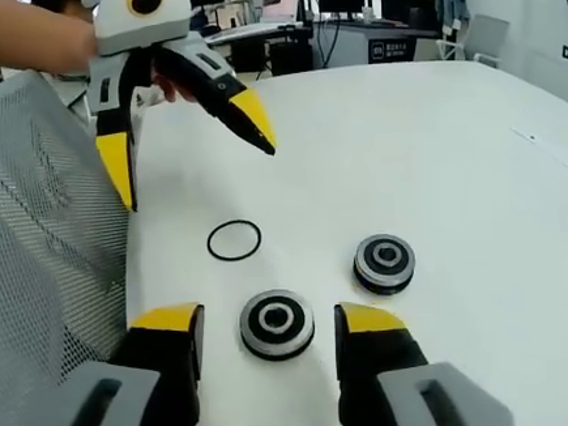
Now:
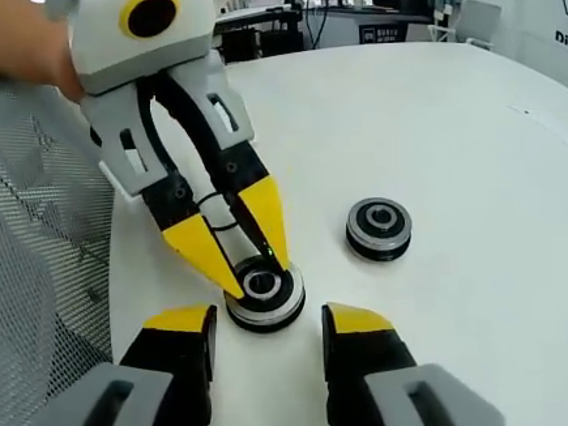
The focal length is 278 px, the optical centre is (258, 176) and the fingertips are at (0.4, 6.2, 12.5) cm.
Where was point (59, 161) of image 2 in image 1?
[73, 184]
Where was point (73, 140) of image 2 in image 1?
[86, 161]
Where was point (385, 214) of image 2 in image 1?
[391, 252]
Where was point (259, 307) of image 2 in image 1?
[273, 339]
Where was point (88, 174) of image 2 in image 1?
[102, 198]
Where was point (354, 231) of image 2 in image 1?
[361, 268]
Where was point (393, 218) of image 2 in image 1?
[398, 256]
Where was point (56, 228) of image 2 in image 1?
[73, 249]
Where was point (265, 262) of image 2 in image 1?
[279, 297]
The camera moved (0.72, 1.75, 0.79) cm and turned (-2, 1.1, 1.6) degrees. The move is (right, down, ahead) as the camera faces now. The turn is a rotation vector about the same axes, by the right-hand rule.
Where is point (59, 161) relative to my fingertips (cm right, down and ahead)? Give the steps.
Same point in image 1: (73, 184)
Lens distortion: too large to triangulate
Depth by eye ≈ 21.4 cm
Right of the camera ≈ -18.9 cm
Down from the camera ≈ -1.5 cm
From the fingertips = (right, down, depth) - fingertips = (-18.9, -1.5, 21.4) - (0.4, 6.2, 12.5) = (-19.3, -7.7, 8.9) cm
Between the fingers? no
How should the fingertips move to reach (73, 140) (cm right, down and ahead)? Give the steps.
Same point in image 1: (86, 161)
Lens distortion: too large to triangulate
Depth by eye ≈ 24.9 cm
Right of the camera ≈ -19.8 cm
Down from the camera ≈ -3.9 cm
From the fingertips = (right, down, depth) - fingertips = (-19.8, -3.9, 24.9) - (0.4, 6.2, 12.5) = (-20.2, -10.1, 12.4) cm
Between the fingers? no
